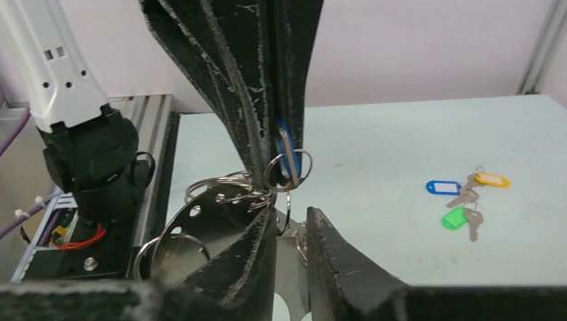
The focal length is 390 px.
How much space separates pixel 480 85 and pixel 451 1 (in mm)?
203

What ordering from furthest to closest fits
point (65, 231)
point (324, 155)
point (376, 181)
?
point (324, 155)
point (376, 181)
point (65, 231)

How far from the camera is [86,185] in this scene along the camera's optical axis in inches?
16.28

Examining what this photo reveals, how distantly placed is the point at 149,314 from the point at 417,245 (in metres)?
0.465

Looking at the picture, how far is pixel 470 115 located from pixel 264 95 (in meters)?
0.670

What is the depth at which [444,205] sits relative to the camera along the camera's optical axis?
0.511 metres

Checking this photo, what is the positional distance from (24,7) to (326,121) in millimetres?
454

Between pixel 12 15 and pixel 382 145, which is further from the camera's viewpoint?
pixel 382 145

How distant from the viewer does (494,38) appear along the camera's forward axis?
2.453 ft

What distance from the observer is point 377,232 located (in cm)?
47.2

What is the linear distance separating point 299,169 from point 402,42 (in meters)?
0.679

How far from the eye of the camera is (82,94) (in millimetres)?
379

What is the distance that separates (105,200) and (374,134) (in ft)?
1.360

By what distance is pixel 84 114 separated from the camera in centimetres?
38.5

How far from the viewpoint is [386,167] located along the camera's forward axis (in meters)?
0.574

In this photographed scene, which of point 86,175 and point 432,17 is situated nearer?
point 86,175

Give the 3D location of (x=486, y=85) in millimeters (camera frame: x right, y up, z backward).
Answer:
(426, 157, -812)

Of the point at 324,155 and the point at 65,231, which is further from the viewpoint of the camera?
the point at 324,155

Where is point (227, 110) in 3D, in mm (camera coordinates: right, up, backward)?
(-20, 18, -140)

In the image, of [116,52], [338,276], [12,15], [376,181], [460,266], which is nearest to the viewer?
[338,276]

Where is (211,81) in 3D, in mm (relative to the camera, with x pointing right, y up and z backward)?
(-26, 29, -144)

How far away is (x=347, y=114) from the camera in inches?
27.32

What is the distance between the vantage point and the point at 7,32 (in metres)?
0.338
